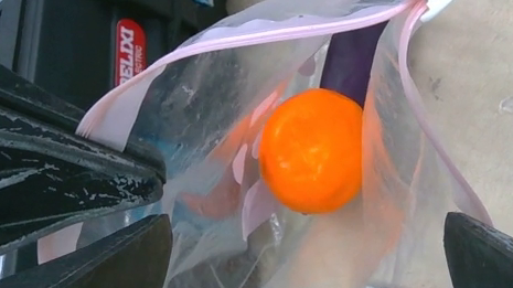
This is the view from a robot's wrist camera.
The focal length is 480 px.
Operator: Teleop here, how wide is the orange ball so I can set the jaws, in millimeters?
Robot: I'd estimate 66 millimetres.
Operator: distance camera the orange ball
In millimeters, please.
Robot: Close to 305 millimetres.
